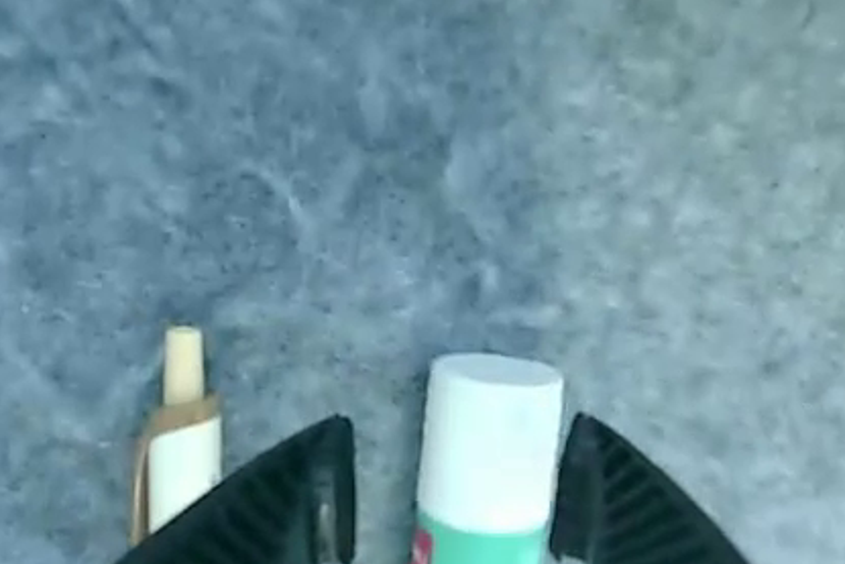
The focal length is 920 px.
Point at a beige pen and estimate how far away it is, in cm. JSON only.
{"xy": [180, 459], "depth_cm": 14.0}
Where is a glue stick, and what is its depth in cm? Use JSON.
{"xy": [479, 538], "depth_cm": 13.5}
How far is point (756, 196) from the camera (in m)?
0.148
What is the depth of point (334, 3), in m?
0.140
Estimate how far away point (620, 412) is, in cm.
15.1
